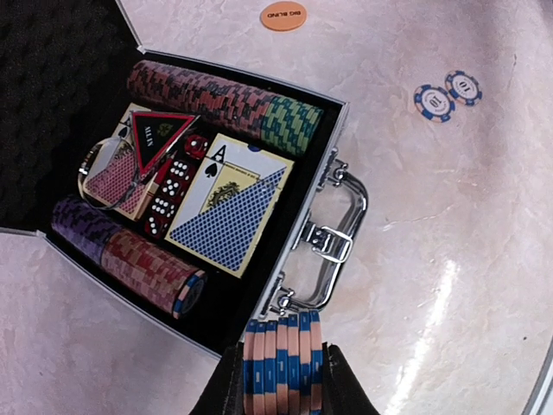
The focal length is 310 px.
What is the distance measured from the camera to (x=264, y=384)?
71 mm

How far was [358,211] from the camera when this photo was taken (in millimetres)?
219

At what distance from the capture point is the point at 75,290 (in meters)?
0.238

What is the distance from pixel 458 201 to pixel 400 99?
0.102m

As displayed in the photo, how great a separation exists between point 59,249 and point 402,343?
0.288 metres

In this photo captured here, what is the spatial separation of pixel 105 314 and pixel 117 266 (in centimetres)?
7.5

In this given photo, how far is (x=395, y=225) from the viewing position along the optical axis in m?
0.222

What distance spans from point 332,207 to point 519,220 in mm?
173

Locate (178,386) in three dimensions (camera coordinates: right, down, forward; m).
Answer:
(-0.080, 0.144, 0.210)

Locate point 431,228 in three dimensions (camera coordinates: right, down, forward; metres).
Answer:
(0.120, 0.016, 0.218)

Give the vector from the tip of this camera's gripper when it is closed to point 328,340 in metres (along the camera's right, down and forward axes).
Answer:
(0.036, 0.046, 0.114)

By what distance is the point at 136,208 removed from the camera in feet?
0.726

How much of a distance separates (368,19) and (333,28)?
4.2cm

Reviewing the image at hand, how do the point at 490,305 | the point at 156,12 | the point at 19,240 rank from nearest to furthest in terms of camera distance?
the point at 490,305 < the point at 19,240 < the point at 156,12

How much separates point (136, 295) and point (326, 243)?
0.141 m

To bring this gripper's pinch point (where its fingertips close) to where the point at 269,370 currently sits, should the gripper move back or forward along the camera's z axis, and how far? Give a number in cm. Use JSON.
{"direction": "back", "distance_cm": 1.8}

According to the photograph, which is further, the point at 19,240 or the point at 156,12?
the point at 156,12

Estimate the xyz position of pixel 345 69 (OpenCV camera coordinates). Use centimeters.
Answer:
(6.2, -12.8, 25.8)

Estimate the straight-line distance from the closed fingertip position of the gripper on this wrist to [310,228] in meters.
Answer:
0.112

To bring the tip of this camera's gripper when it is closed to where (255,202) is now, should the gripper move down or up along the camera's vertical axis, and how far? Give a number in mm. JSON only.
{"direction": "up", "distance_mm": 54}

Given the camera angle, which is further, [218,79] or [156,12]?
[156,12]

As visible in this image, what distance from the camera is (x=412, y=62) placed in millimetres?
254

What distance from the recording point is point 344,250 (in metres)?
0.211

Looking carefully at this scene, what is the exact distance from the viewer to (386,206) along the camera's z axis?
22.6 cm

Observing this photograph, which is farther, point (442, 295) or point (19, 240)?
point (19, 240)

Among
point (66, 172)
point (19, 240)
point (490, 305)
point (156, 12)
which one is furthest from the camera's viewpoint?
point (156, 12)

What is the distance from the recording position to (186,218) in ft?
0.703
